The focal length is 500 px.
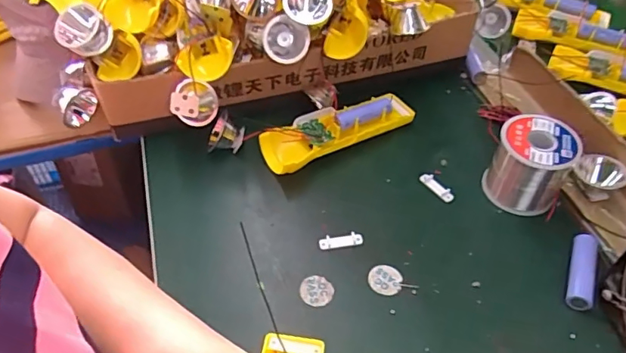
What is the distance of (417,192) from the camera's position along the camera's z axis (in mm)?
477

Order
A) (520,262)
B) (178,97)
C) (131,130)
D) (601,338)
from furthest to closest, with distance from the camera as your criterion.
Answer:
(131,130)
(178,97)
(520,262)
(601,338)

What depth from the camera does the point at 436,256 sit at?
0.42 metres

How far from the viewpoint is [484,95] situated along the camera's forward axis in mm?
577

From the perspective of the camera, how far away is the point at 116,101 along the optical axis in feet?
1.58

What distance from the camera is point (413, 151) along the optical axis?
0.51 metres

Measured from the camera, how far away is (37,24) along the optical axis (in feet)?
2.60

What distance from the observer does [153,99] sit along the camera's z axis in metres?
0.48

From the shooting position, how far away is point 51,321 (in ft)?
0.76

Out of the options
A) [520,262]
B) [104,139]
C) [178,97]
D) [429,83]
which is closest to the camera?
[520,262]

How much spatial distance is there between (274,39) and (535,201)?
294mm

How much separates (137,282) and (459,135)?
362mm

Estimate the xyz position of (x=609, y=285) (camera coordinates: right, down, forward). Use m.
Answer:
(0.227, 0.084, 0.385)

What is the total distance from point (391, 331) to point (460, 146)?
0.736 feet

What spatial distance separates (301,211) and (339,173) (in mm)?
61

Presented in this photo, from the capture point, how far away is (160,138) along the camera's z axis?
51.5cm

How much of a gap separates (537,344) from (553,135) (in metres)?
0.18

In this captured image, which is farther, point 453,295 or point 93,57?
point 93,57

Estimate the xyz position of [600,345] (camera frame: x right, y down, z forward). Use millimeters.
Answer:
(214, 126, 373)

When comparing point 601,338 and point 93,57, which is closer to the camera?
point 601,338

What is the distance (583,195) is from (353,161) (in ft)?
0.71

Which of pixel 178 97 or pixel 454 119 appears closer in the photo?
pixel 178 97

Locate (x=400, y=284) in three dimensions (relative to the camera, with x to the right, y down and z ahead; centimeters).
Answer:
(7.1, 8.7, 40.6)
